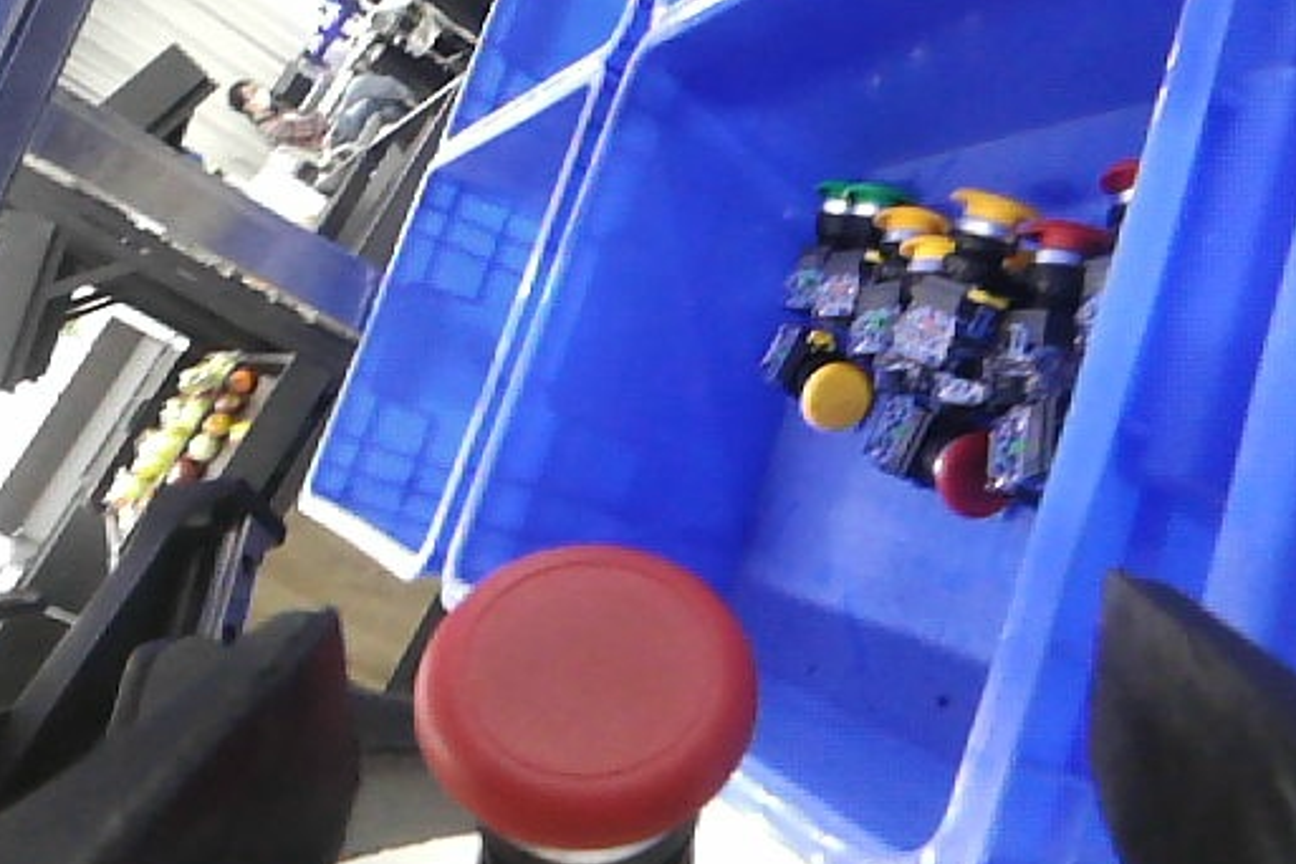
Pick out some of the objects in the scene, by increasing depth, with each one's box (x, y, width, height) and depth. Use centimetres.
- yellow-capped bottle: [945, 187, 96, 111], 52.7 cm
- yellow-capped bottle: [760, 323, 114, 109], 66.7 cm
- blue plastic bin: [303, 61, 301, 518], 105.6 cm

